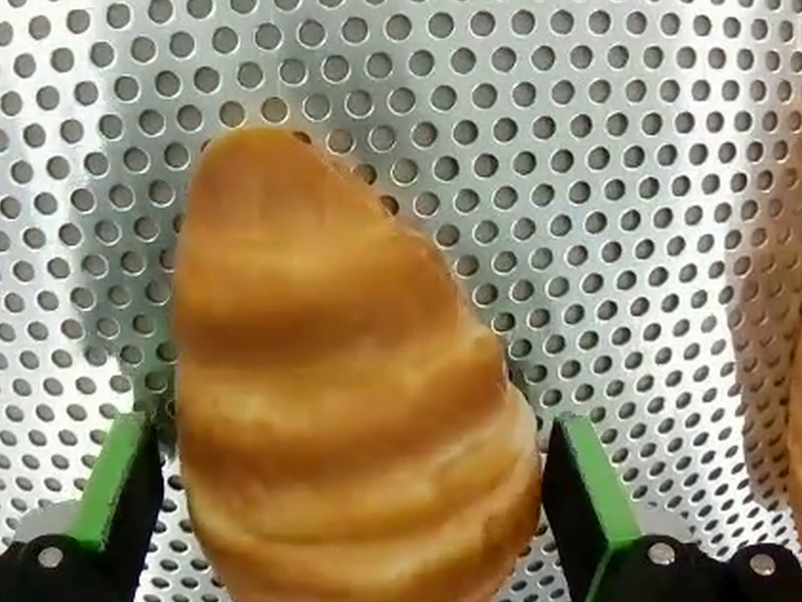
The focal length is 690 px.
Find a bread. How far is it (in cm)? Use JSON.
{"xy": [360, 465], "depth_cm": 10.4}
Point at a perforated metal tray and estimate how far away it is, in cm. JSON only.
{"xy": [589, 8], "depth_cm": 12.6}
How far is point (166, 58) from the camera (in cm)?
12.3
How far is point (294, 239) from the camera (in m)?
0.105
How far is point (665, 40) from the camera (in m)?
0.129
